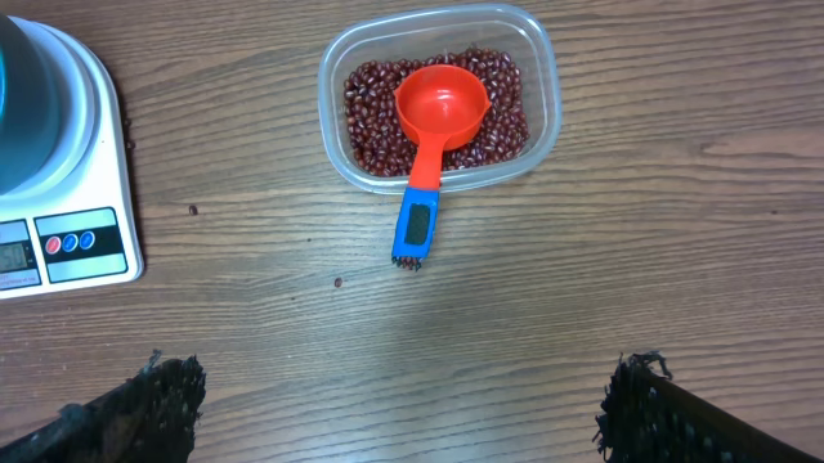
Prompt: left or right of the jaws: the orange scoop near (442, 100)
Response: Right.

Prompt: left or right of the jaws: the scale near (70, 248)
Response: Left.

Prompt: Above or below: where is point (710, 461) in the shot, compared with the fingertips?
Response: Below.

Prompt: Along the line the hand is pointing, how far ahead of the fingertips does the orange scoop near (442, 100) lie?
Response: ~254 millimeters.

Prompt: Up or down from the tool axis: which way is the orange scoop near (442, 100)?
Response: Up.

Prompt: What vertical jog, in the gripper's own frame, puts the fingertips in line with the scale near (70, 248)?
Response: Down by 84 millimeters.

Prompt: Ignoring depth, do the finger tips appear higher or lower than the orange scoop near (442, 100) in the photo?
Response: Lower.

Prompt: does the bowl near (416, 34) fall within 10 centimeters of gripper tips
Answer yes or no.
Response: No.

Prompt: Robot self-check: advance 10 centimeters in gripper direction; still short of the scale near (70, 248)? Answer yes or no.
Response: Yes.

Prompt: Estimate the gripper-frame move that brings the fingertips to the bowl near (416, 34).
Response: Right by 4 millimeters, up by 75 millimeters, forward by 247 millimeters.

